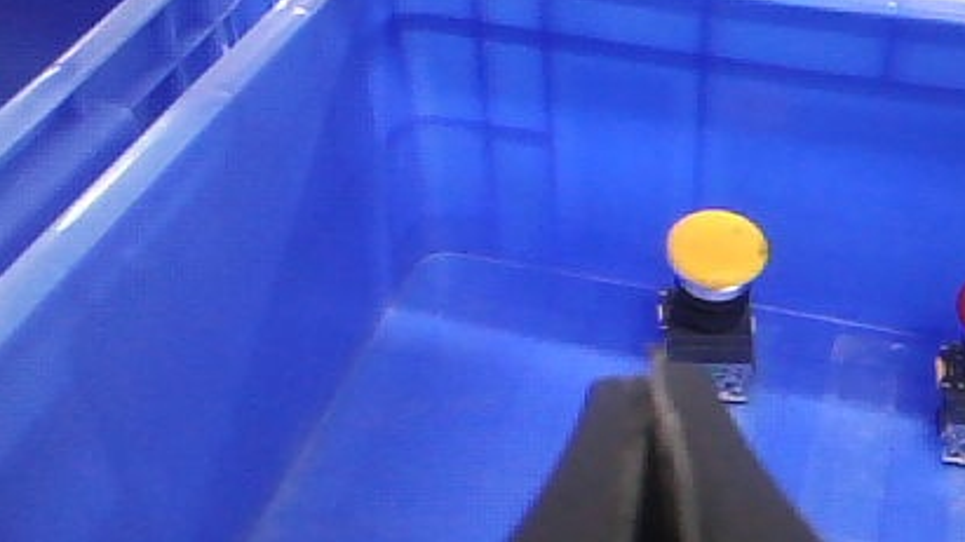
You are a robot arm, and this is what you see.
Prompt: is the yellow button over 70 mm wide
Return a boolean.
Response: False

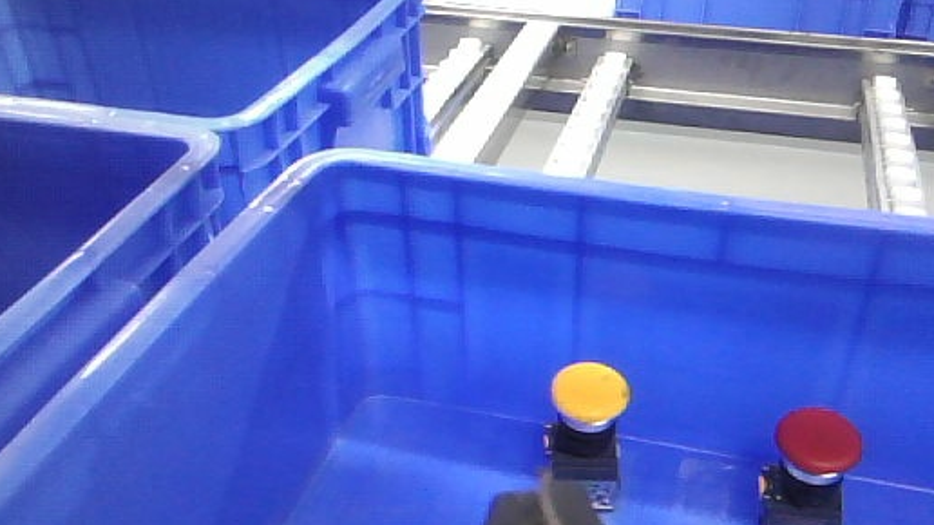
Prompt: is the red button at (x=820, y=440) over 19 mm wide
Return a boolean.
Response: True

